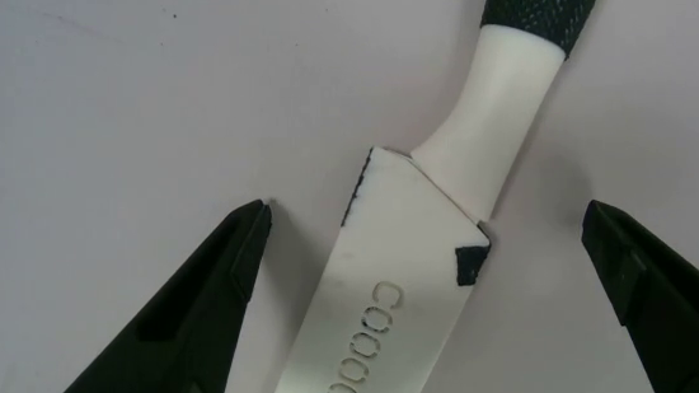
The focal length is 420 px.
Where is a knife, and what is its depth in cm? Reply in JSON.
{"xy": [411, 247], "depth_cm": 11.3}
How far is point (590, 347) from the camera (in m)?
0.130
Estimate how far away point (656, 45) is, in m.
0.105
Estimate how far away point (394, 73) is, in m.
0.108
